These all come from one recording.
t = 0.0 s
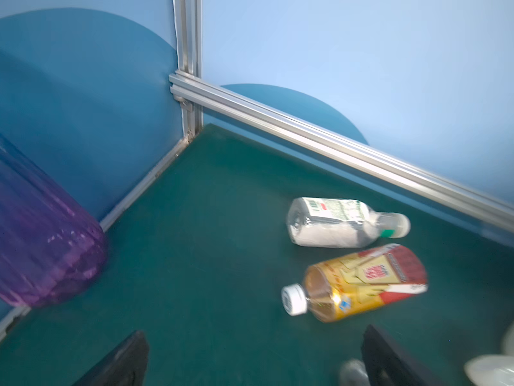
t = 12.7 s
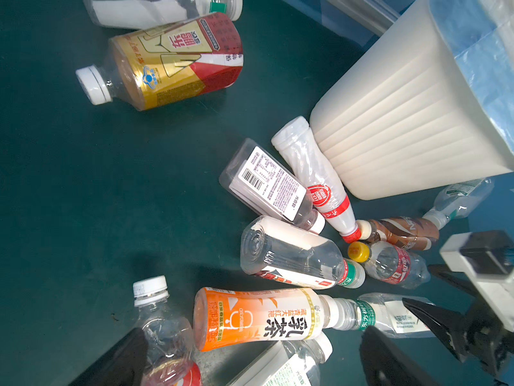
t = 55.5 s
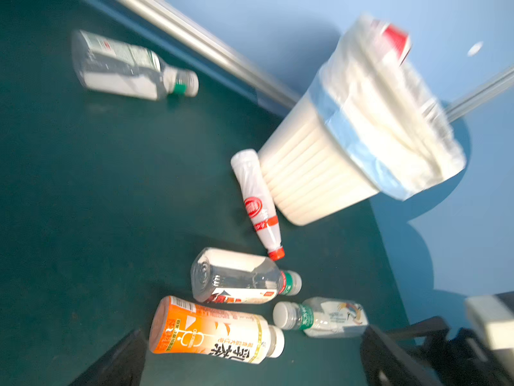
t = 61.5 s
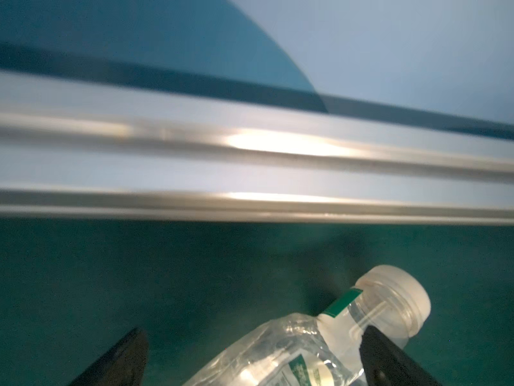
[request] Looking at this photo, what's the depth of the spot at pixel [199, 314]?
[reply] 13.1cm
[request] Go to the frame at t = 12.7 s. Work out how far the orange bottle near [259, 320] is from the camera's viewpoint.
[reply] 21.8cm
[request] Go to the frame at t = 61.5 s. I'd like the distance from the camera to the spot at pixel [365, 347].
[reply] 8.8cm
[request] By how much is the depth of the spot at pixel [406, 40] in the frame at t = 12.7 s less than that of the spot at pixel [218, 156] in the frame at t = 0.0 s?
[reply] 17.7cm
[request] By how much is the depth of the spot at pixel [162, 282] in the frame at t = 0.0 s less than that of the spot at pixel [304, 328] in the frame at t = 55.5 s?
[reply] 8.6cm
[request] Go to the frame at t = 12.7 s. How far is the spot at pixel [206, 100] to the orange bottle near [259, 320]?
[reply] 27.4cm
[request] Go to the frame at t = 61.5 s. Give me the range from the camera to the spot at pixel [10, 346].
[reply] 10.6cm
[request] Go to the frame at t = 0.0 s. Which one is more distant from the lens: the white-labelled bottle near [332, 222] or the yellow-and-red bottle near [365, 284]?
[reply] The white-labelled bottle
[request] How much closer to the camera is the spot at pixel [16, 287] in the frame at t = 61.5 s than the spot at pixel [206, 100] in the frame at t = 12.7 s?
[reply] 19.9cm
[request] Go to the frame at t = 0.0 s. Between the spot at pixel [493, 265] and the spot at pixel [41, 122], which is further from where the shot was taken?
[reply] The spot at pixel [493, 265]
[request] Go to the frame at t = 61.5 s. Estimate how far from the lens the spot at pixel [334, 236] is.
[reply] 16.7cm
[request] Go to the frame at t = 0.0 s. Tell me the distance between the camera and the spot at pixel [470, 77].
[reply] 30.3cm
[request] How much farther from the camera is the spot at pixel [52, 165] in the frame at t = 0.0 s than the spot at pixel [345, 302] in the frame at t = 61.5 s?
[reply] 9.8cm
